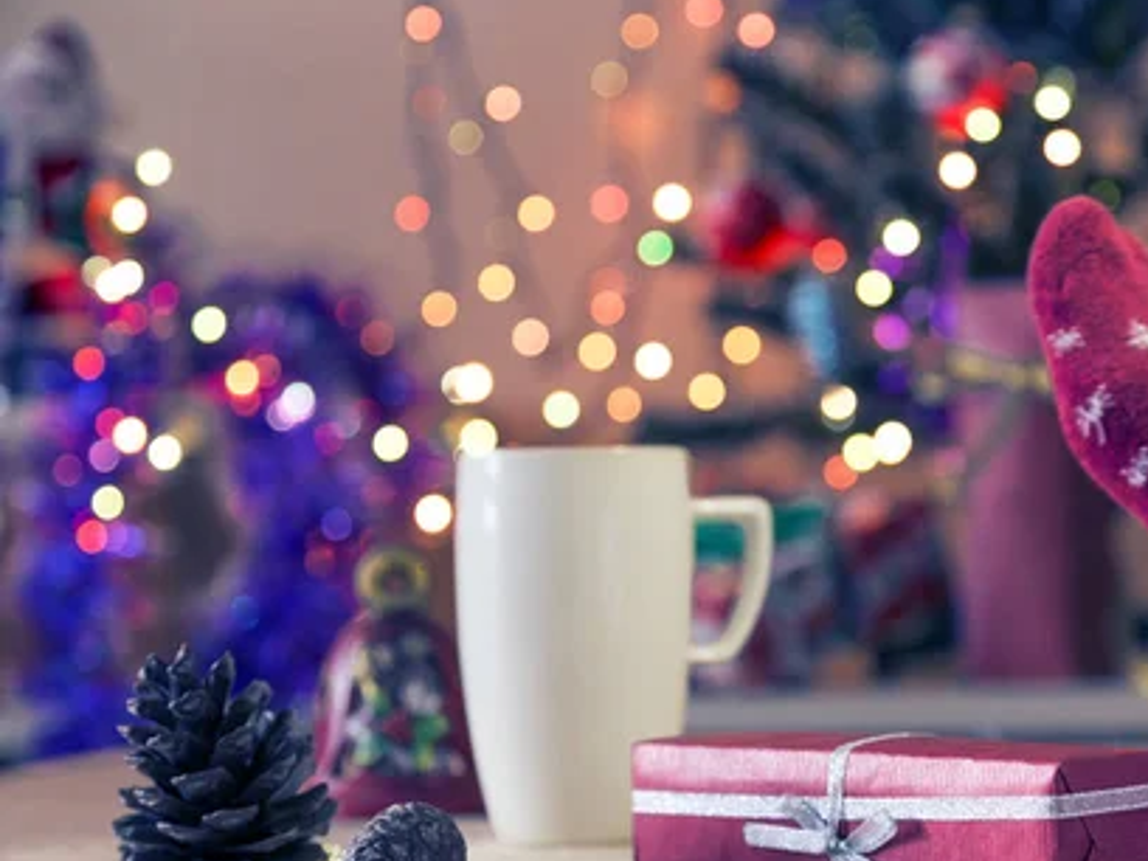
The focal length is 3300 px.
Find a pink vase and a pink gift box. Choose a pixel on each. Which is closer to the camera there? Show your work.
Pink vase: pixel (1028, 521), depth ≈ 183.6 cm
Pink gift box: pixel (904, 823), depth ≈ 92.1 cm
Compare the depths: 92.1 < 183.6
Closer: pink gift box
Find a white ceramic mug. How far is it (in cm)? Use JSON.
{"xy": [583, 623], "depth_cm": 104.5}
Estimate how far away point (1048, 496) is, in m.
1.83
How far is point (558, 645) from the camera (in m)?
1.04
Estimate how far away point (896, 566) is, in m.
1.94
